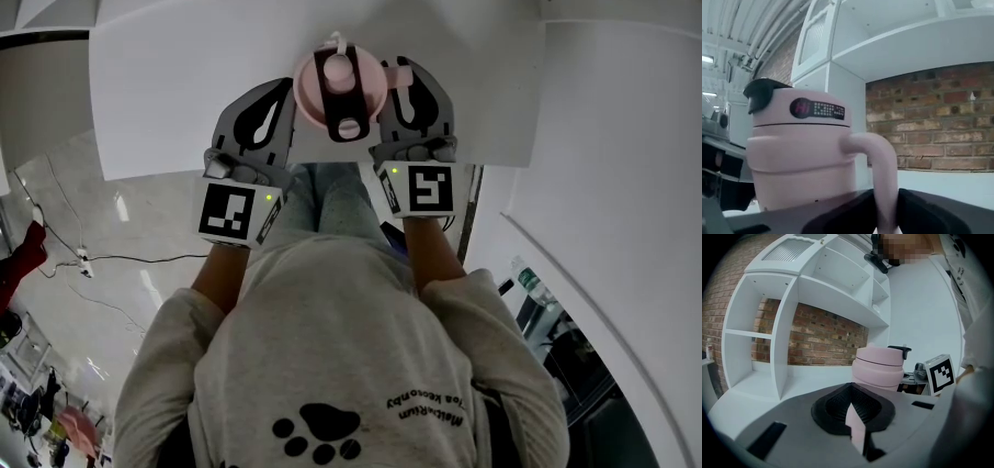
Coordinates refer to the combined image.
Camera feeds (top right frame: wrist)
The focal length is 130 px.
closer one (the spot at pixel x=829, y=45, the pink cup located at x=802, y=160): The pink cup located at x=802, y=160.
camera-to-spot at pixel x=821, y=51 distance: 468 millimeters.
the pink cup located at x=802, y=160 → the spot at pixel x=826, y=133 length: 28 millimeters.
